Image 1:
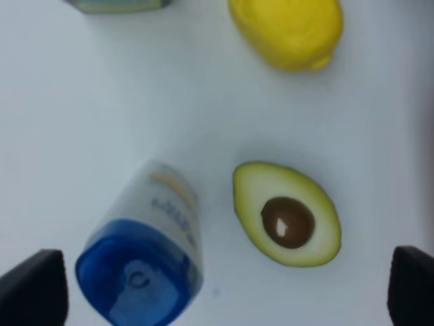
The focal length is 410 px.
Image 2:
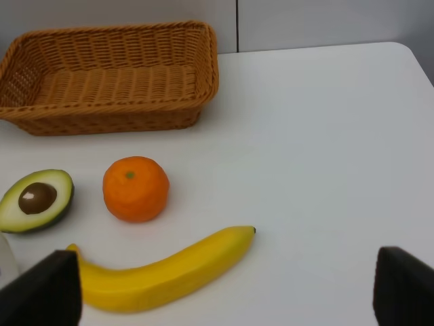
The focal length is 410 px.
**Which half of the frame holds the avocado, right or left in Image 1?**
right

